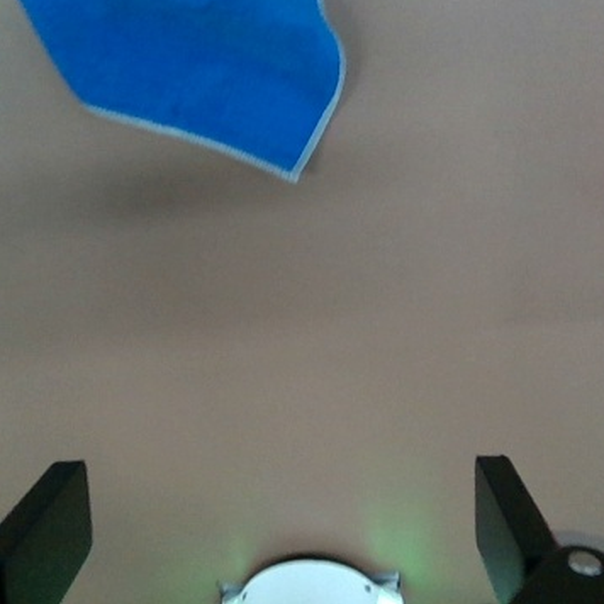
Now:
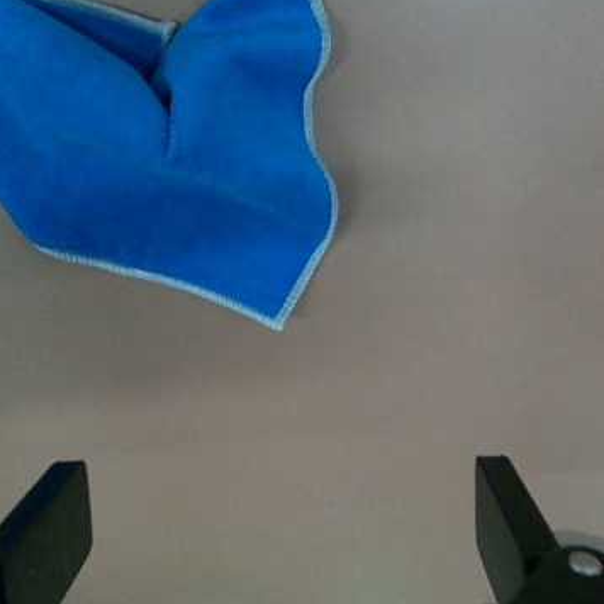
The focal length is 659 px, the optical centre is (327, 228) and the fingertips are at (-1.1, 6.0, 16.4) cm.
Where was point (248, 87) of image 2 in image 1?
out of view
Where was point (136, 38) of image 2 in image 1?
out of view
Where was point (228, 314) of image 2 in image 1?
[249, 169]
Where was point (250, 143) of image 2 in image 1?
out of view
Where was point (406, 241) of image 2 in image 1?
[404, 99]
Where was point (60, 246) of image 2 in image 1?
[105, 106]
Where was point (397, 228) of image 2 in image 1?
[397, 85]
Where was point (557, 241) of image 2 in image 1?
[536, 100]
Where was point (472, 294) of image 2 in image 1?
[463, 149]
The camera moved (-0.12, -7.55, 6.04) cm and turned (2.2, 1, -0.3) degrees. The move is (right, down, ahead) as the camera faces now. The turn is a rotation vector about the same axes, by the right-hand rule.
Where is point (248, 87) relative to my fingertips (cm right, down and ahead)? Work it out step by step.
Match in image 1: out of view, so can't triangulate
Depth: about 31.5 cm
Right of the camera = (x - centre x) * depth / focal length = (248 - 327) * 31.5 / 659 = -3.8 cm
Down from the camera = (y - centre y) * depth / focal length = (87 - 228) * 31.5 / 659 = -6.7 cm
From the fingertips = (right, down, depth) - fingertips = (-3.8, -6.7, 31.5) - (-1.1, 6.0, 16.4) = (-2.7, -12.7, 15.1) cm
Would closing now pinch that exact spot? no
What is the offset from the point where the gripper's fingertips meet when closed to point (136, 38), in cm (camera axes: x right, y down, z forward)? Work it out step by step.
Match in image 1: out of view, so can't triangulate
Depth: about 33.1 cm
Right of the camera = (x - centre x) * depth / focal length = (136 - 327) * 33.1 / 659 = -9.6 cm
Down from the camera = (y - centre y) * depth / focal length = (38 - 228) * 33.1 / 659 = -9.5 cm
From the fingertips = (right, down, depth) - fingertips = (-9.6, -9.5, 33.1) - (-1.1, 6.0, 16.4) = (-8.5, -15.5, 16.7) cm
Would closing now pinch that exact spot? no
